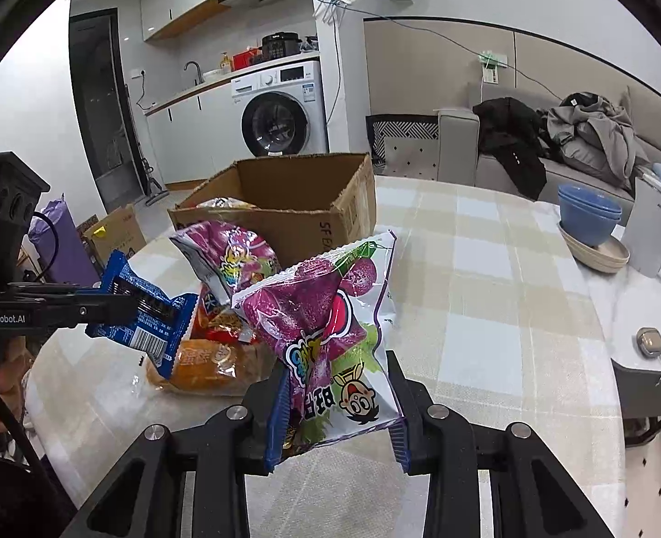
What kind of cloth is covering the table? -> The table is covered with a beige and white checked cloth.
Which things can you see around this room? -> Snack packets, cardboard boxes, blue bowls, a washing machine, a sofa and clothes
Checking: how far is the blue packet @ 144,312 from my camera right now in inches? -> Roughly 4.2 in
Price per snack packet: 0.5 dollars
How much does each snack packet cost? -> Each snack packet costs 0.5 dollars.
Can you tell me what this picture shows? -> Black gripper jaws hold a colourful snack bag over a table, with another robot gripper holding a blue packet at the left and a kitchen and sofa behind.
